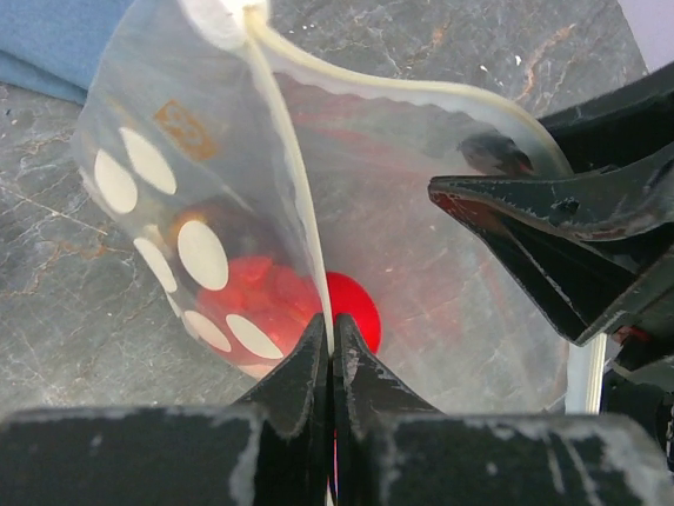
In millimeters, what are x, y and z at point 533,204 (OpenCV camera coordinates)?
(55, -14, 128)

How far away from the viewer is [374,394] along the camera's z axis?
0.082 metres

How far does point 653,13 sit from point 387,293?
0.481m

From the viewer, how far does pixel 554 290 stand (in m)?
0.155

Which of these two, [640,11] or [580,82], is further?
[640,11]

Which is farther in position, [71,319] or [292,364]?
[71,319]

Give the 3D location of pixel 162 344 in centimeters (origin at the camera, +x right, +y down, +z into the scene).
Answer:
(-12.5, 6.6, 32.8)

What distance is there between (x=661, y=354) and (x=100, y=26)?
38.0 centimetres

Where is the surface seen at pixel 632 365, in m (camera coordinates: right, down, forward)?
(0.091, 0.035, 0.139)

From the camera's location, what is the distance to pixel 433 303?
0.405 meters

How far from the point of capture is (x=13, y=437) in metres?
0.033

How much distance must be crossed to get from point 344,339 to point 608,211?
0.223ft

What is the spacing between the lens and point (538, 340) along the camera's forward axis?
1.436 feet

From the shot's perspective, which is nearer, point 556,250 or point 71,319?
point 556,250

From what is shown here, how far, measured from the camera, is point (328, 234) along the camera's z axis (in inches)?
15.00

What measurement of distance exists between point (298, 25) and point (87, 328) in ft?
0.971

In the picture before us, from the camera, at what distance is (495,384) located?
0.416 meters

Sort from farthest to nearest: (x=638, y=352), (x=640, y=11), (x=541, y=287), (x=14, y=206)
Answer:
(x=640, y=11), (x=14, y=206), (x=541, y=287), (x=638, y=352)

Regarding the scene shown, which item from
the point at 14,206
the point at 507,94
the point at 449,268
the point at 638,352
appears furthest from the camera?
the point at 507,94

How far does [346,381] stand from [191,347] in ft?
0.892

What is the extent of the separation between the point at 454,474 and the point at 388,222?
37.4 centimetres

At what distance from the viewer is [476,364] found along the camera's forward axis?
1.351ft

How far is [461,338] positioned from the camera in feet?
1.345
